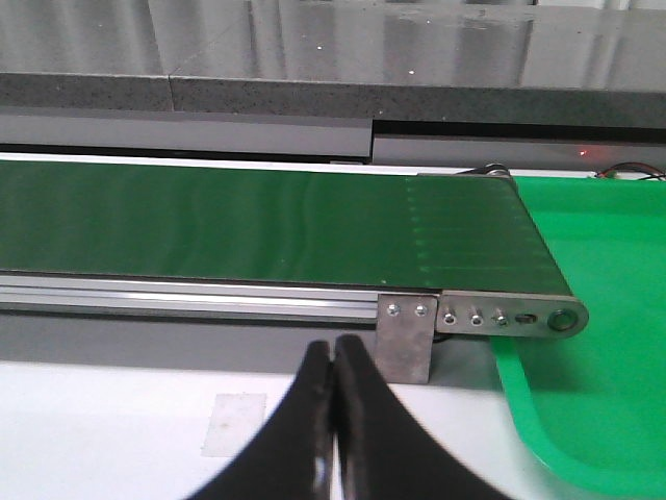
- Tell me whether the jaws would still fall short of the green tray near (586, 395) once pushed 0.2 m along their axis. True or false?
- false
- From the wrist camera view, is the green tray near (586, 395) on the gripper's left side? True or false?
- false
